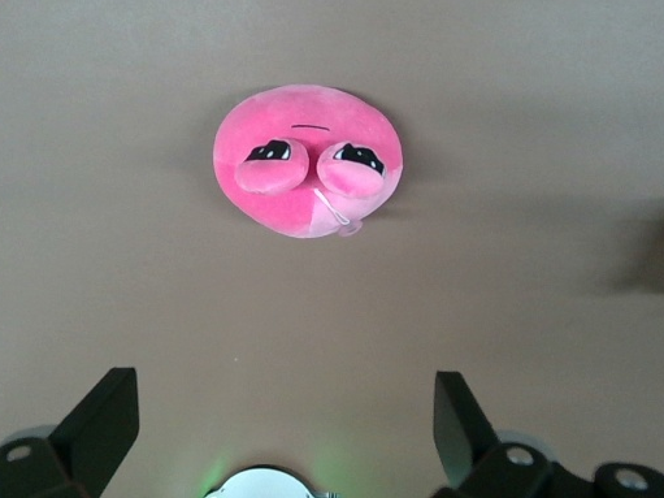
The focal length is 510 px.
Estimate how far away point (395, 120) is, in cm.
56.7
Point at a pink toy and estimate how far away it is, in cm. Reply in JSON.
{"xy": [307, 157], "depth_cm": 41.8}
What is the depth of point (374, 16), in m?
0.536
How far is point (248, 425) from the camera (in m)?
0.694
